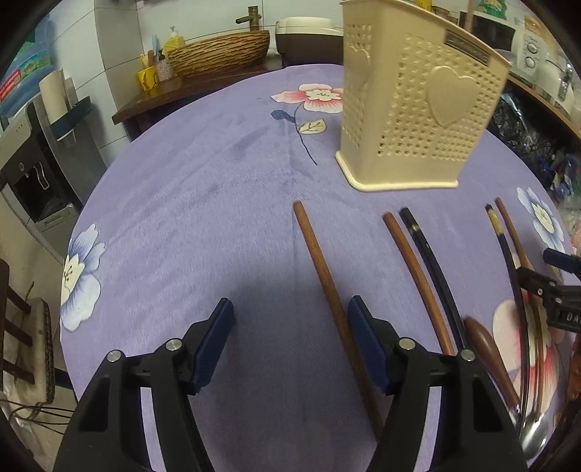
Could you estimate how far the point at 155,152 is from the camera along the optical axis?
0.757ft

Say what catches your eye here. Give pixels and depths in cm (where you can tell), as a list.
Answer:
- water dispenser (32, 170)
- woven basket (221, 54)
- dark wooden counter (174, 97): 51.4 cm
- purple flowered tablecloth (203, 203): 17.1 cm

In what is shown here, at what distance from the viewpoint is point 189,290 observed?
0.128 metres

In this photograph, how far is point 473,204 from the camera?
0.172 meters

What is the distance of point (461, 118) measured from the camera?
117 millimetres

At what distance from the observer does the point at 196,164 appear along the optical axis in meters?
0.204

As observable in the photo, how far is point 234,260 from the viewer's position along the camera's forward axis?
0.140m

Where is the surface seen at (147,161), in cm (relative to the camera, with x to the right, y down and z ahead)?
(-17.7, -10.1, 21.9)

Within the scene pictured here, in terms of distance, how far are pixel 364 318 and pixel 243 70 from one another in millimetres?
758

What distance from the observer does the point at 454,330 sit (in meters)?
0.106

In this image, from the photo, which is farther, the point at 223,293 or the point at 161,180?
the point at 161,180

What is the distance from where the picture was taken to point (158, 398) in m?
0.044

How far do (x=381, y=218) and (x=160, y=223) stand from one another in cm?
17.6

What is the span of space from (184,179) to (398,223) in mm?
194

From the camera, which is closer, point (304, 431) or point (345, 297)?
point (304, 431)

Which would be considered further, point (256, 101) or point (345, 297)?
point (256, 101)

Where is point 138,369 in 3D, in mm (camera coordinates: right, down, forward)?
(-57, 46, 58)

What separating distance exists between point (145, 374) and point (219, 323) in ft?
0.143
